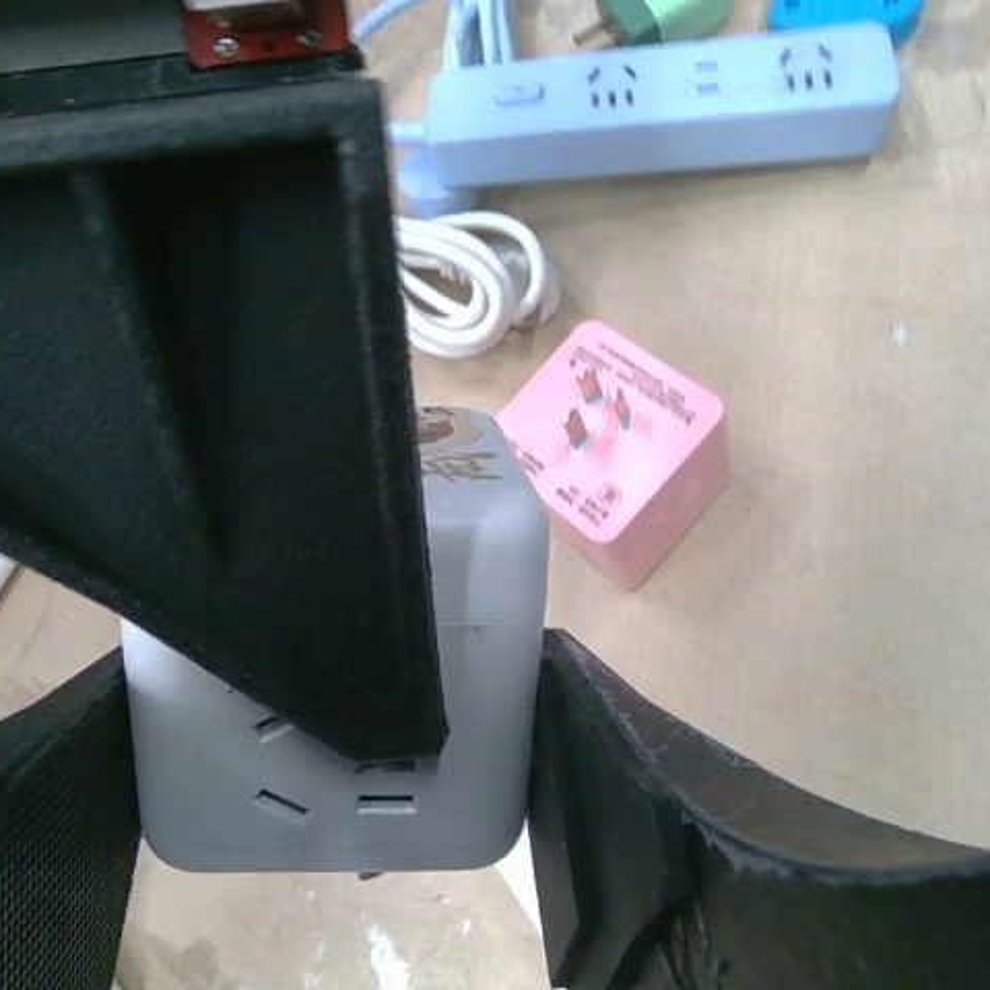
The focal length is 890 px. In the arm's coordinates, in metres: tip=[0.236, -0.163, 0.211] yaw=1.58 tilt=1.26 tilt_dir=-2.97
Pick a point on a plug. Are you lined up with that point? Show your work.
Plug: at (615, 427)
Spot straight below the gripper: (353, 647)
Gap right in the image: about 0.022 m
Gap up in the image: about 0.096 m
Image right, in the arm's axes = (cos(yaw), sin(yaw)) = (cos(1.58), sin(1.58)) = (-0.009, 1.000)
Image up, in the arm's axes = (-sin(yaw), cos(yaw)) = (-1.000, -0.009)
Move = gap right * image right + gap up * image up = 0.022 * (-0.009, 1.000) + 0.096 * (-1.000, -0.009) = (-0.096, 0.021) m
Target = tip + move = (0.236, -0.163) + (-0.096, 0.021) = (0.140, -0.142) m
Distance to move = sqrt((-0.096)^2 + 0.021^2) = 0.098 m
Lined up (within 0.02 m)? 0.098 >= 0.02, so no
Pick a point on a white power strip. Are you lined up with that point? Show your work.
White power strip: at (743, 102)
Spot straight below the gripper: (353, 647)
Gap right in the image: about 0.077 m
Gap up in the image: about 0.223 m
Image right, in the arm's axes = (cos(yaw), sin(yaw)) = (cos(1.58), sin(1.58)) = (-0.009, 1.000)
Image up, in the arm's axes = (-sin(yaw), cos(yaw)) = (-1.000, -0.009)
Move = gap right * image right + gap up * image up = 0.077 * (-0.009, 1.000) + 0.223 * (-1.000, -0.009) = (-0.224, 0.075) m
Target = tip + move = (0.236, -0.163) + (-0.224, 0.075) = (0.012, -0.088) m
Distance to move = sqrt((-0.224)^2 + 0.075^2) = 0.236 m
Lined up (within 0.02 m)? 0.236 >= 0.02, so no
